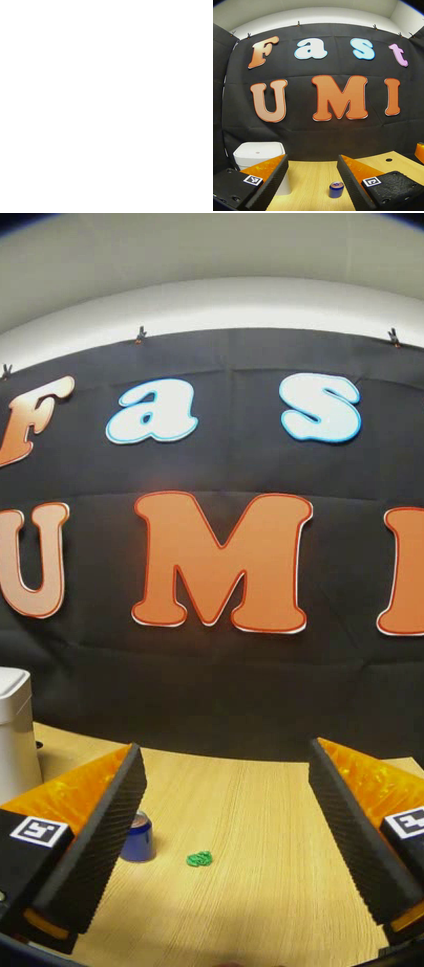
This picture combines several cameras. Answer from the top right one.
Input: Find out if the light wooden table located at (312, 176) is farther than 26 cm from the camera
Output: Yes
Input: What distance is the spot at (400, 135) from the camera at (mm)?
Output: 731 mm
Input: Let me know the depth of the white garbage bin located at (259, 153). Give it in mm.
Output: 338 mm
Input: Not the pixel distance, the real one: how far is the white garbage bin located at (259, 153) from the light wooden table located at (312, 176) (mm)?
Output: 466 mm
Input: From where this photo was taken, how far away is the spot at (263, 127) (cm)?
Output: 76.5 cm
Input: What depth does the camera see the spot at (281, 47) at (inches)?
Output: 31.0 in
